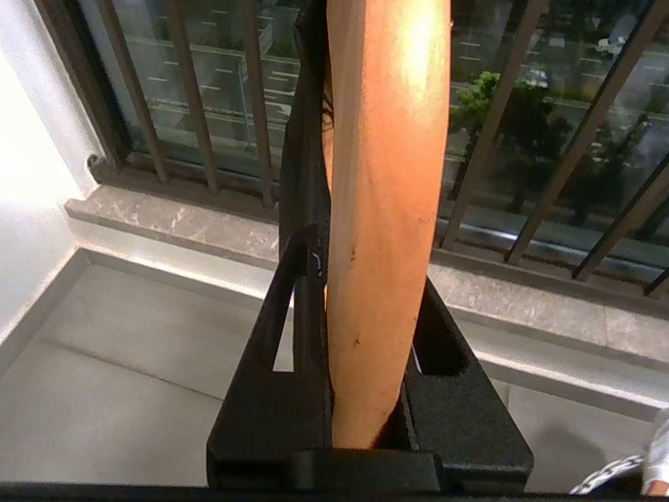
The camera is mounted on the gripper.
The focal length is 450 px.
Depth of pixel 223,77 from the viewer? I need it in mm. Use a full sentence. Looking through the camera, pixel 223,77 is about 800 millimeters away.
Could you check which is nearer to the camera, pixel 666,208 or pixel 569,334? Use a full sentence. Checking pixel 666,208 against pixel 569,334, the one with less depth is pixel 666,208.
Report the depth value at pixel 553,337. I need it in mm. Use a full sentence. The photo places pixel 553,337 at a depth of 923 millimeters.
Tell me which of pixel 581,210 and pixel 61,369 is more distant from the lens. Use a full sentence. For pixel 581,210 versus pixel 61,369, the deeper object is pixel 61,369.
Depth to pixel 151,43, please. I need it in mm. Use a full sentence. The distance from the camera to pixel 151,43 is 794 millimeters.
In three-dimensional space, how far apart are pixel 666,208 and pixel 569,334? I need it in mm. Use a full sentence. The distance of pixel 666,208 from pixel 569,334 is about 277 millimeters.
